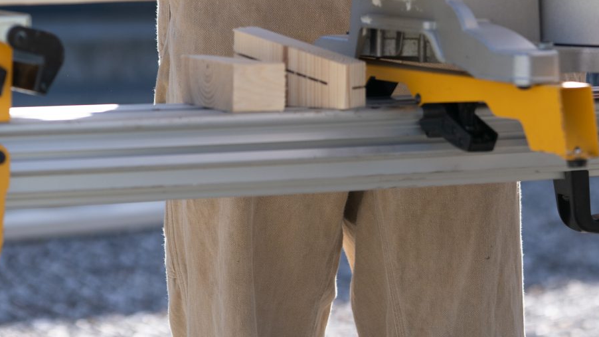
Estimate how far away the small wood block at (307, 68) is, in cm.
365.9
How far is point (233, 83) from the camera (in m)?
3.641
